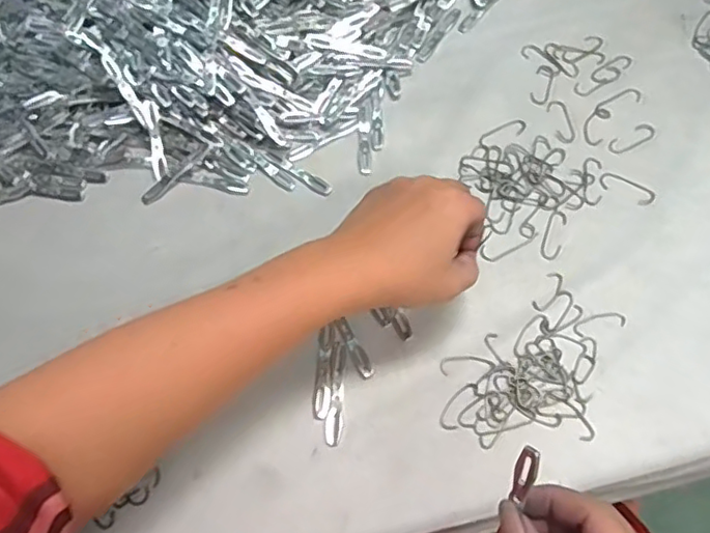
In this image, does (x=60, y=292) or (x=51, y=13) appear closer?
(x=60, y=292)

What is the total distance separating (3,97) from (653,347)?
0.547m

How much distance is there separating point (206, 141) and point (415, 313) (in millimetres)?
225

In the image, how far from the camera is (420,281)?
365 millimetres

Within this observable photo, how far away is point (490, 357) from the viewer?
0.433 meters

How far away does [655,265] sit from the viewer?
0.455m

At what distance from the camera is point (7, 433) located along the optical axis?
295mm

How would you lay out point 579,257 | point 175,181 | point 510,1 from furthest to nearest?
point 510,1, point 175,181, point 579,257

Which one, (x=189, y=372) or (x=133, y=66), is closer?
(x=189, y=372)

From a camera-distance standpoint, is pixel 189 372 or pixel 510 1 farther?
pixel 510 1

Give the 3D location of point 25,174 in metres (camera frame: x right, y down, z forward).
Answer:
(-0.267, -0.074, 0.521)

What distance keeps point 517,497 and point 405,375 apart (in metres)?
0.152

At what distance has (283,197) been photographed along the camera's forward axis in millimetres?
498

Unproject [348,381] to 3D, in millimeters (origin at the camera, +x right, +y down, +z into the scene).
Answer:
(-4, 79, 432)

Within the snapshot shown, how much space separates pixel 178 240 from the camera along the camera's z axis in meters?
0.491

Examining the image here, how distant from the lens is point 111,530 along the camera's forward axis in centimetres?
40.5

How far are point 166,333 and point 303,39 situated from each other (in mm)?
320

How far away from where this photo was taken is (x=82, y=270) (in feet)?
1.611

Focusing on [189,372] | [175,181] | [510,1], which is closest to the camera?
[189,372]

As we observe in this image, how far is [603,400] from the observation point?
0.414m

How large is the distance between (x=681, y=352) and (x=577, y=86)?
0.792 ft

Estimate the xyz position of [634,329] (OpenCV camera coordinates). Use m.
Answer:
(0.199, 0.045, 0.434)

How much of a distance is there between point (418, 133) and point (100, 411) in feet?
1.080
